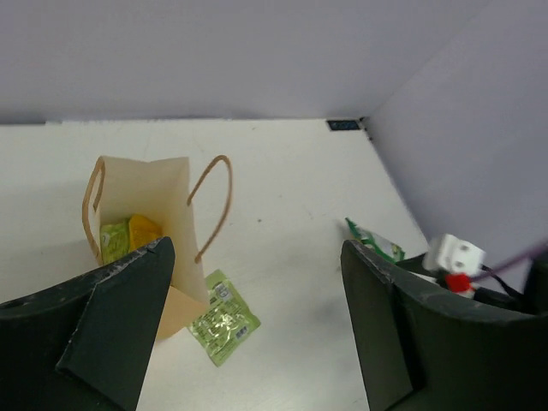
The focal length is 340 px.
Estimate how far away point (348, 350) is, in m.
0.55
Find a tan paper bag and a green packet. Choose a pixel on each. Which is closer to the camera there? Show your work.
Tan paper bag: pixel (130, 187), depth ≈ 33.6 cm
Green packet: pixel (229, 321), depth ≈ 48.0 cm
Comparison: 33.6 < 48.0
Answer: tan paper bag
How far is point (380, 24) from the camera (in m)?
0.58
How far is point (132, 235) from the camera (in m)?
0.41
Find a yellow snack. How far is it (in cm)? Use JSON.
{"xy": [145, 230], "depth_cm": 43.1}
